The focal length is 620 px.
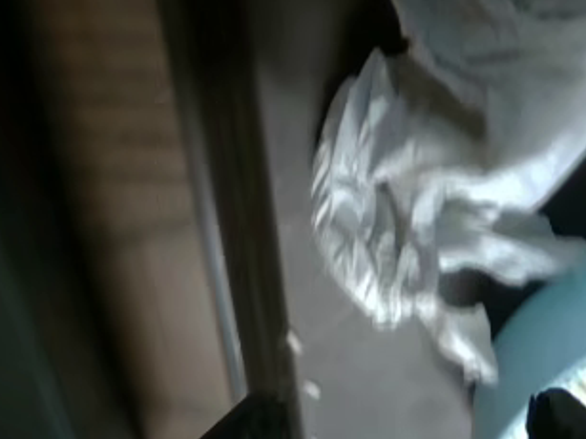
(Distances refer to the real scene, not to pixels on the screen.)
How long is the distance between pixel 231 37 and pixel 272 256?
5.6 cm

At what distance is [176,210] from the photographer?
6.39 inches

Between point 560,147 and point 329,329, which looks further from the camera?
point 329,329

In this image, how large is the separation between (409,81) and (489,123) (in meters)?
0.020

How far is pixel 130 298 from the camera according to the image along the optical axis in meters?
0.175

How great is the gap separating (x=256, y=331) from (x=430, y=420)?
0.062 m

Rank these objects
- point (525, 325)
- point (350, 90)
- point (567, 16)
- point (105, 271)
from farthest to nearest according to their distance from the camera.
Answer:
point (105, 271) > point (525, 325) > point (350, 90) > point (567, 16)

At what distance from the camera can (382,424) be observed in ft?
0.620

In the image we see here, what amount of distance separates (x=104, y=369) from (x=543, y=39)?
0.457 ft

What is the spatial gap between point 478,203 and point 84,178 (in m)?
0.094

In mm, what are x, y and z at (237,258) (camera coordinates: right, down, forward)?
(-13, 10, 161)

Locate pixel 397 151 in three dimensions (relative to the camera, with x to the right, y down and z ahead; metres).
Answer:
(0.020, -0.013, 0.114)

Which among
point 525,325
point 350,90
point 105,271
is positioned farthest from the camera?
point 105,271

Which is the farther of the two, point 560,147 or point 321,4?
point 321,4

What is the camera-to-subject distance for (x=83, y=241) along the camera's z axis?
0.168m

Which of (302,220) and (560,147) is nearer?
(560,147)

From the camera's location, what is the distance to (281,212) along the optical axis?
6.26 inches

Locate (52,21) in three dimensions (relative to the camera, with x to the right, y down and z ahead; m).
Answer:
(-0.051, -0.043, 0.144)

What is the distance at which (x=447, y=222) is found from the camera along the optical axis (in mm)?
132

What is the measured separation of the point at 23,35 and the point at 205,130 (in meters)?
0.043

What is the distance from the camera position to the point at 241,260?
16.3 centimetres

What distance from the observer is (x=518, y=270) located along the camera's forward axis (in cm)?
13.7

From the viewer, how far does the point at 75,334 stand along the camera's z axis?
0.160 metres
